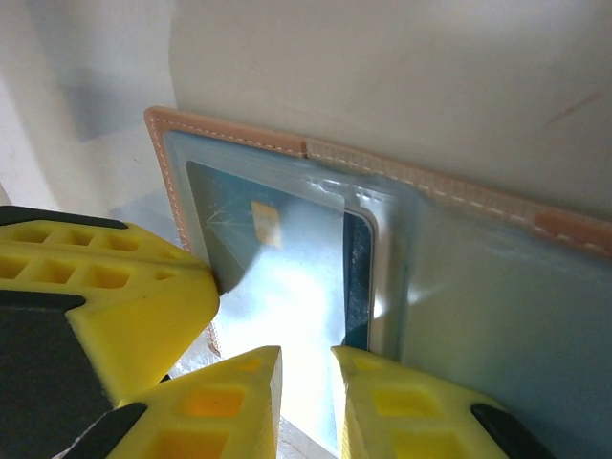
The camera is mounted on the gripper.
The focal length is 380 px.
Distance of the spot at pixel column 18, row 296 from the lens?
It's about 9 centimeters away.
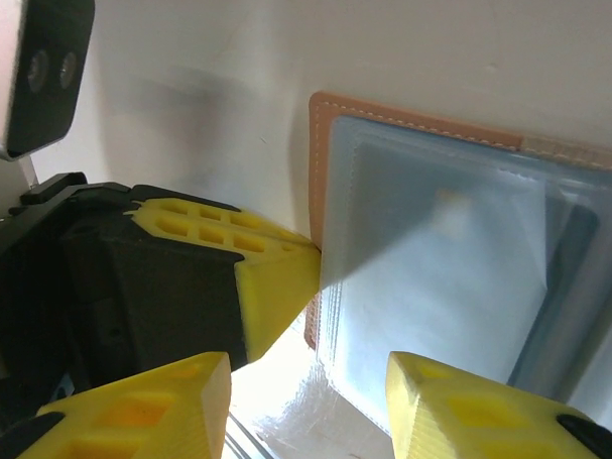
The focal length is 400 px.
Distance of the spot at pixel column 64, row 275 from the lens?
It's about 11 centimeters away.
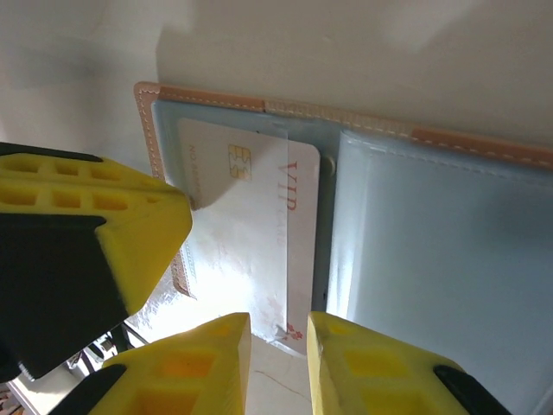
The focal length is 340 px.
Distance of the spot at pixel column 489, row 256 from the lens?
It's about 7 centimeters away.
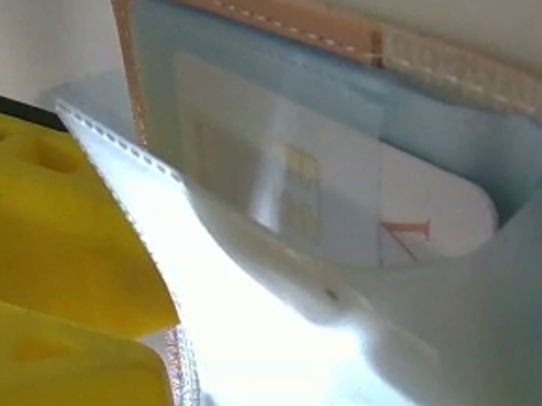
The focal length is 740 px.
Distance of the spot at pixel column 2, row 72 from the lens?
It's about 22 centimeters away.
